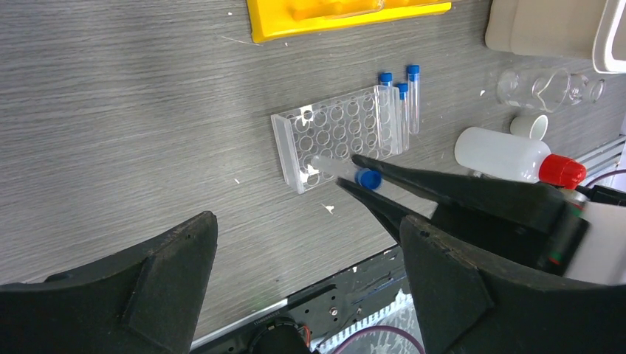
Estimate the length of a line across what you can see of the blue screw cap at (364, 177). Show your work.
Physical span ≈ 1.7 cm
Edge pixels: (356, 175), (381, 182)
Span in pixels = √((381 - 356)² + (182 - 175)²) = 26 px
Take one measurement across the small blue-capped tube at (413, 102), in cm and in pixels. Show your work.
Physical span ≈ 8.7 cm
Edge pixels: (413, 65), (413, 134)
Span in pixels = 134 - 65 = 69 px
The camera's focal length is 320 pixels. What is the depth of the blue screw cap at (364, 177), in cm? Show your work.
Distance from the camera = focal length · physical span / span in pixels = 320 · 1.7 / 26 = 20.9 cm
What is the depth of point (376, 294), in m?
0.477
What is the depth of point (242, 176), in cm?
31.7
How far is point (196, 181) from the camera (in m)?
0.296
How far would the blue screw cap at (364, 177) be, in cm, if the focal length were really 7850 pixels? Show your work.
Distance from the camera = focal length · physical span / span in pixels = 7850 · 1.7 / 26 = 513.3 cm
